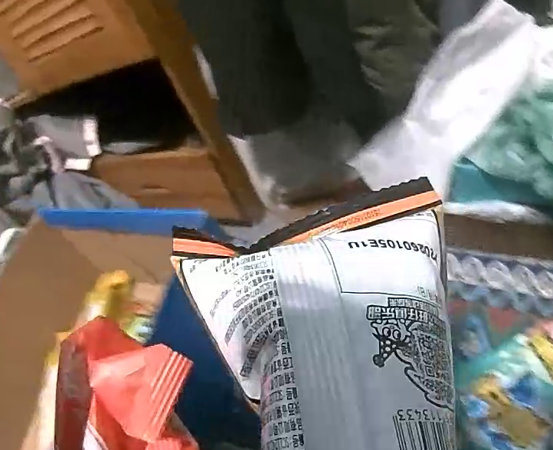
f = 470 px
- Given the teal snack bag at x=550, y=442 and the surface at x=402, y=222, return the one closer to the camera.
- the surface at x=402, y=222
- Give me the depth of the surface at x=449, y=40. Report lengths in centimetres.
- 40.5 centimetres
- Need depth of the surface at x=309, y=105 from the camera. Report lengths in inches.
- 23.1 inches
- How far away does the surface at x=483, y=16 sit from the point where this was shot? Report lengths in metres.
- 0.389 metres
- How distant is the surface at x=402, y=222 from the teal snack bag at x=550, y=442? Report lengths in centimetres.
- 18.9 centimetres
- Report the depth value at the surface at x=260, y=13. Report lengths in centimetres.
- 51.0 centimetres
